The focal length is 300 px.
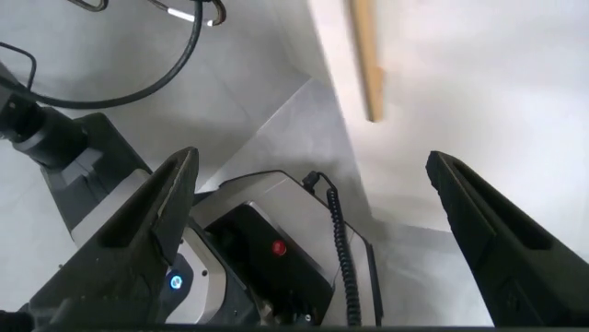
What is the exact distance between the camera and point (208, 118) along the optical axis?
87.1 cm

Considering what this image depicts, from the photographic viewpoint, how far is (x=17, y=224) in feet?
2.171

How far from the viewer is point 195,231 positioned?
0.415 m

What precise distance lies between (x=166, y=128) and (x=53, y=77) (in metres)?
0.266

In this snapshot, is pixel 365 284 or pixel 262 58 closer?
pixel 365 284

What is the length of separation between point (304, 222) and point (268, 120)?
1.738 feet

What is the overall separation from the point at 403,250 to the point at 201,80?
0.667 m

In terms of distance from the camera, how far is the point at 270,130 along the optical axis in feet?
3.293

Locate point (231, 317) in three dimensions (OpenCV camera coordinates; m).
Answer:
(-0.074, 0.185, 0.363)

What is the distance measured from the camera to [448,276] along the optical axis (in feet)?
2.229

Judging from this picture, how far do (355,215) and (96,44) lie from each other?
70.2 centimetres

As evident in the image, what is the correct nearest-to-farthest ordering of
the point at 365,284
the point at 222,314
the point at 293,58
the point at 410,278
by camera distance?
the point at 222,314 < the point at 365,284 < the point at 410,278 < the point at 293,58

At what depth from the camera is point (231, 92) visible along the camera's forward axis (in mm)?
868

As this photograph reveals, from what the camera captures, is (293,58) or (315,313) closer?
(315,313)

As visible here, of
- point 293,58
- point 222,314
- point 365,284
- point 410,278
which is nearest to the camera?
point 222,314

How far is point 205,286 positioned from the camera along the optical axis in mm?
366

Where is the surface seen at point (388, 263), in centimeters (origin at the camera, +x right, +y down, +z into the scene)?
(23.5, 24.0, 73.1)

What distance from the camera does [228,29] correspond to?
75.4 cm

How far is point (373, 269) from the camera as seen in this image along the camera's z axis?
1.726 feet

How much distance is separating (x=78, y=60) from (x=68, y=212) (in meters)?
0.312

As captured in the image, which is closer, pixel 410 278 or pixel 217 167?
pixel 410 278

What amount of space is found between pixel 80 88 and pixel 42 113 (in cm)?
19.8

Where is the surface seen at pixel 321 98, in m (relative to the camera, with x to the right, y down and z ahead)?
(0.096, -0.217, 0.992)
